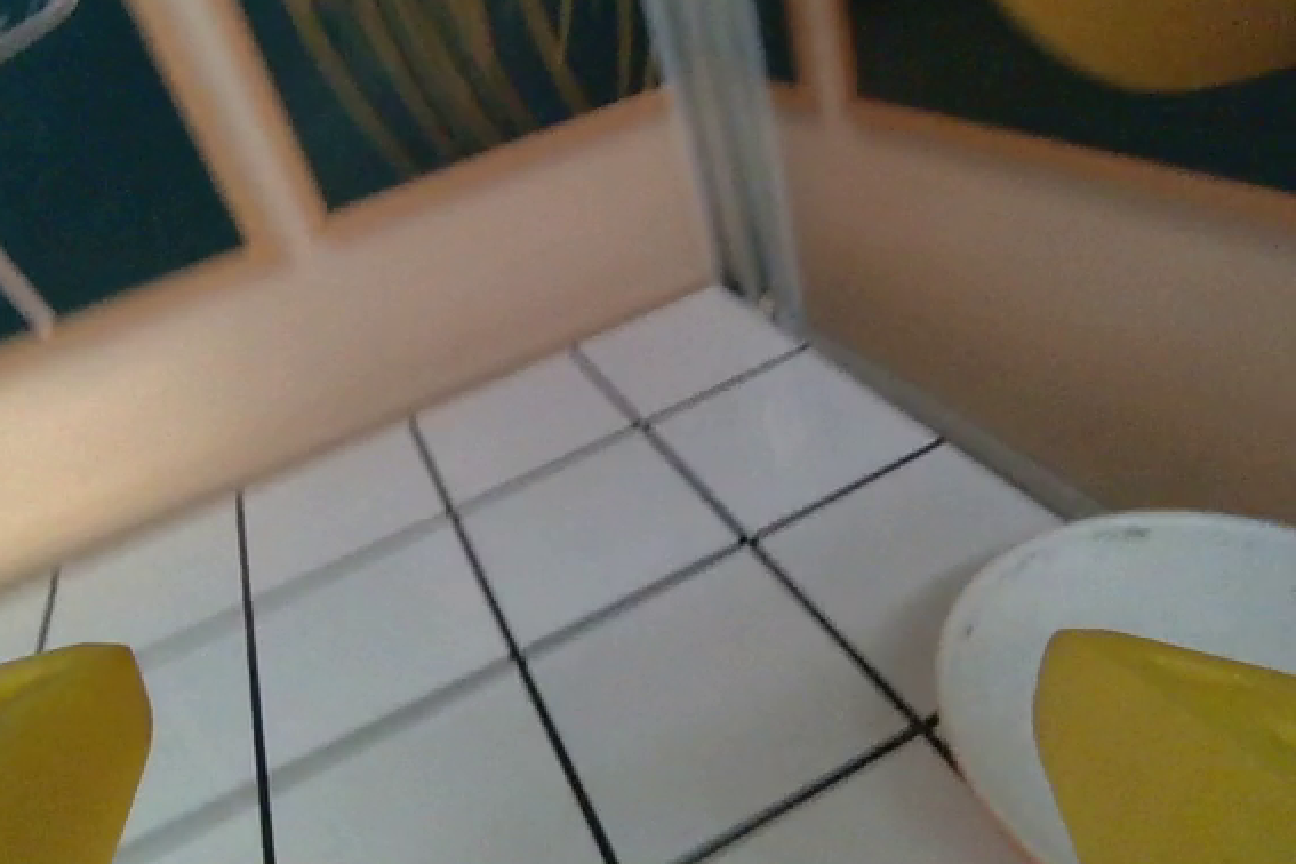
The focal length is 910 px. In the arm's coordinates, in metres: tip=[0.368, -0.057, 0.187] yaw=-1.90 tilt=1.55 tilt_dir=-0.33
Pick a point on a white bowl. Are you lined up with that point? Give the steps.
White bowl: at (1114, 581)
Spot straight below the gripper: below the picture
Error right in the picture ≈ 0.113 m
Error up in the picture ≈ 0.119 m
Picture right, in the arm's axes = (cos(yaw), sin(yaw)) = (cos(-1.90), sin(-1.90)) = (-0.323, -0.946)
Picture up, in the arm's axes = (-sin(yaw), cos(yaw)) = (0.946, -0.323)
Move = error right × picture right + error up × picture up = 0.113 × (-0.323, -0.946) + 0.119 × (0.946, -0.323) = (0.076, -0.145) m
New position = tip + move = (0.368, -0.057) + (0.076, -0.145) = (0.444, -0.202) m
Length of the move = √(0.076² + (-0.145)²) = 0.164 m
Lined up (within 0.02 m)? 0.164 ≥ 0.02, so no
